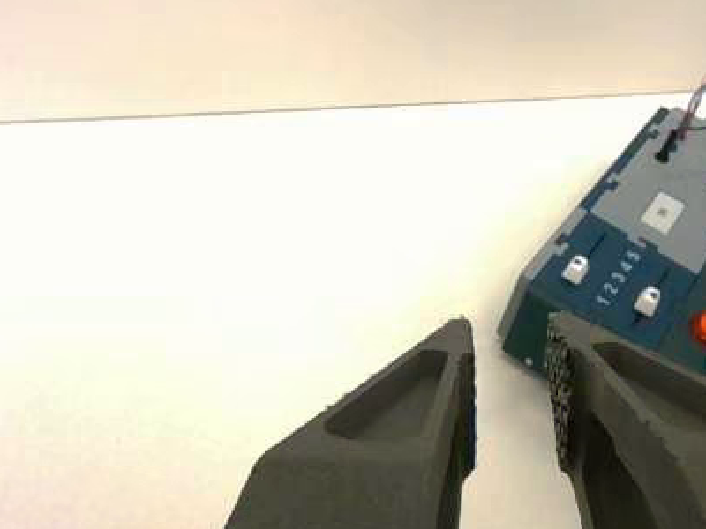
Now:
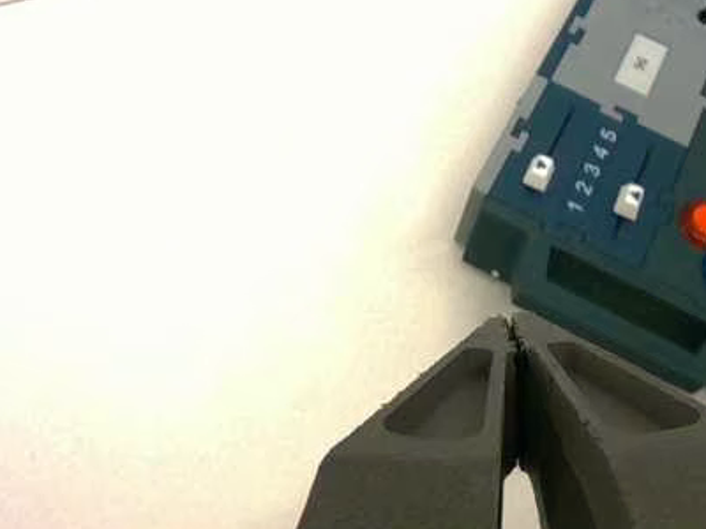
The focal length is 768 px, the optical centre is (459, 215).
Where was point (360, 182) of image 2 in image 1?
[422, 280]
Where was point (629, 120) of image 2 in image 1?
[650, 248]
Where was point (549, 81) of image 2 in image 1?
[588, 212]
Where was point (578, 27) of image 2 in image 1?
[613, 179]
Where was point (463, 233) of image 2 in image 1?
[505, 322]
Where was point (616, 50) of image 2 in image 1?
[643, 199]
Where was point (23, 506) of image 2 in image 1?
[103, 480]
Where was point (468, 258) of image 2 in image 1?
[506, 347]
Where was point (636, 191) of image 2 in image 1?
[654, 293]
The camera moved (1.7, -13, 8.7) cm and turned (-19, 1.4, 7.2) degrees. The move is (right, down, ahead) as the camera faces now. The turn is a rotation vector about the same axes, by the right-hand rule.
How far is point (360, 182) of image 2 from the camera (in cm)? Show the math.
Match in image 1: (422, 280)
Lens distortion: small
Corrected for the turn = (422, 280) rotated by (19, -1.4, -7.2) degrees = (394, 27)
Disparity in y = 27 - 182 = -155 px
Pixels from centre = 27 - 215 = -188 px
Depth = (focal length * move down - pixels from centre * move ahead) / disparity = (768 * (-13) - (-188) * 8.7) / (-155) = (-9984 - (-1635.6)) / (-155) = -8348.4 / (-155) = 53.9 cm
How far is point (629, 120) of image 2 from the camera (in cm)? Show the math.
Match in image 1: (650, 248)
Lens distortion: small
Corrected for the turn = (650, 248) rotated by (19, -1.4, -7.2) degrees = (625, -37)
Disparity in y = -37 - 120 = -157 px
Pixels from centre = -37 - 215 = -252 px
Depth = (focal length * move down - pixels from centre * move ahead) / disparity = (768 * (-13) - (-252) * 8.7) / (-157) = (-9984 - (-2192.4)) / (-157) = -7791.6 / (-157) = 49.6 cm
